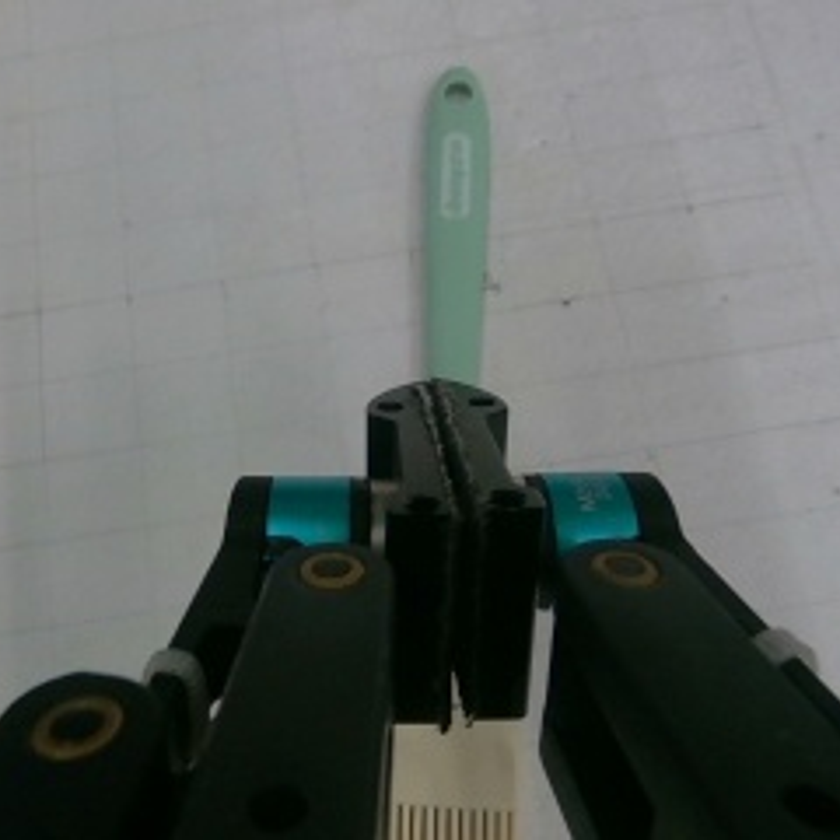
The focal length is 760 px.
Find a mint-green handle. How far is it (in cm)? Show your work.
Position in the image: (456, 176)
Edge pixels: (425, 225), (484, 225)
Apparent size = 484 - 425 = 59 px
Real size ≈ 1.5 cm
Distance = focal length * real size / apparent size = 760 * 1.5 / 59 = 19.3 cm
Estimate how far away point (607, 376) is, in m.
0.18
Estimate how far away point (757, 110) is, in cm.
19.6
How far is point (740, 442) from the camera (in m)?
0.17
